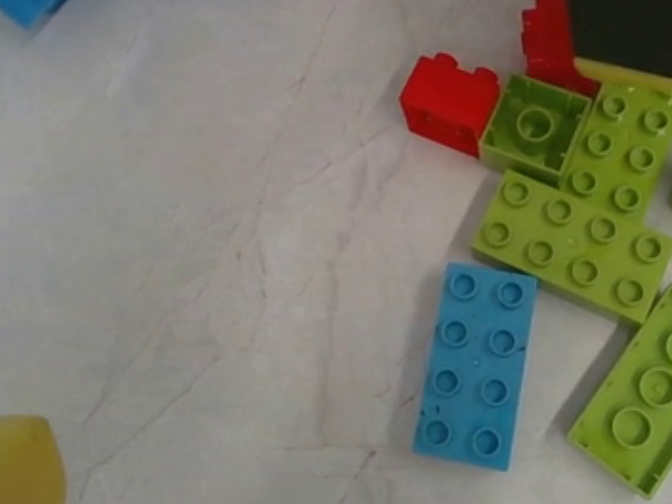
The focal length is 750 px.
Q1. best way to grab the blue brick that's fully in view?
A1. Pinch across its narrow sides

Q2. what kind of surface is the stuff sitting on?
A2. Pale, marble-look surface with thin veins

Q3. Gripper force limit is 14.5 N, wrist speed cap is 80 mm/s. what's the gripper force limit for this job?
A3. The gripper force limit is 14.5 N.

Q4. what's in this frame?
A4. Red, green and blue toy building bricks lie mostly on the right side of a pale surface, with parts of a yellow object and a dark object at the edges.

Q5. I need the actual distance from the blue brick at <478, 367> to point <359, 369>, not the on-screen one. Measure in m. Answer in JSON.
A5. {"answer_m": 0.047}

